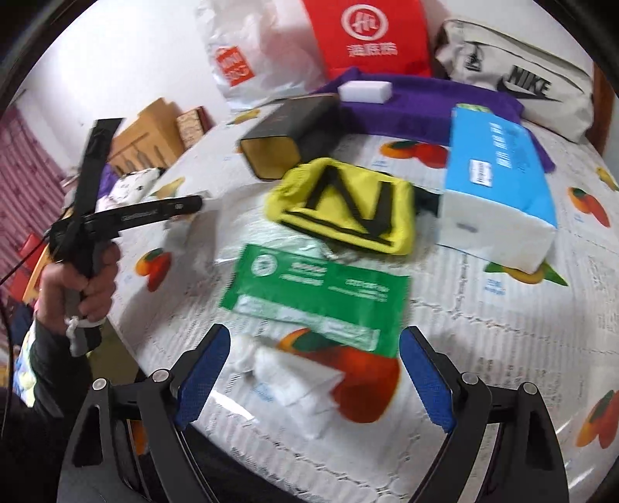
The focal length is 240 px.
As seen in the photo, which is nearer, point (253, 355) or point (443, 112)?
point (253, 355)

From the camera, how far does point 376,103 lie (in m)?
0.324

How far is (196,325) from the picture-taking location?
0.595 feet

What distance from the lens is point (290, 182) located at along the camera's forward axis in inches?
6.39

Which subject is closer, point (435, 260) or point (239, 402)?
point (239, 402)

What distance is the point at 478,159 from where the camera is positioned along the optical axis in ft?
0.414

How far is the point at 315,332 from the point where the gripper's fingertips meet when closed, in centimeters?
2.6

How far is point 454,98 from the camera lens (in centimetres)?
29.2

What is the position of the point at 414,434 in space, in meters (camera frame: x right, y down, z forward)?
(0.057, 0.097, 0.101)

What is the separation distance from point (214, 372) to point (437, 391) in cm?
8.9

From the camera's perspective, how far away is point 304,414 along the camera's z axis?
12.5 cm

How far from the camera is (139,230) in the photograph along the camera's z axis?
30.8cm

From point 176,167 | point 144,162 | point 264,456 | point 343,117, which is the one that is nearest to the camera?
point 264,456

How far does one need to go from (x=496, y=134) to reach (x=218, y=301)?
0.279 meters

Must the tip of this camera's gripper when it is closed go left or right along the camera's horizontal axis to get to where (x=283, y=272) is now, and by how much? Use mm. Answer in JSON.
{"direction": "left", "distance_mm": 23}

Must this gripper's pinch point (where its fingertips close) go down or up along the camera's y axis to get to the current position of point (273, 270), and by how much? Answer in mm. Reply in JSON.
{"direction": "up", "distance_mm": 31}

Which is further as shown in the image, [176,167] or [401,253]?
[176,167]

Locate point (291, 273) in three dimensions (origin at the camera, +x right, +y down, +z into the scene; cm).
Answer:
(-1.6, 0.7, 16.6)

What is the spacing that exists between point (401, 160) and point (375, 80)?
0.273 metres

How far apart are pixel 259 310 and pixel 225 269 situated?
6.9cm

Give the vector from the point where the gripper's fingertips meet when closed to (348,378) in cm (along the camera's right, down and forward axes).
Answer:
(2.0, 3.3, 0.2)

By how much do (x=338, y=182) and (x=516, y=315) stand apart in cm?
16.4

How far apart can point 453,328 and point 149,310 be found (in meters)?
0.276

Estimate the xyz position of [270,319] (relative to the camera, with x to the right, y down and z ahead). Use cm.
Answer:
(-3.2, 4.0, 16.6)

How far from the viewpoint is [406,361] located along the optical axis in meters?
0.100

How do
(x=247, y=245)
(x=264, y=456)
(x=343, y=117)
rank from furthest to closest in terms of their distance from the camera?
(x=343, y=117) → (x=247, y=245) → (x=264, y=456)

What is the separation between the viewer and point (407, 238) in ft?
0.490
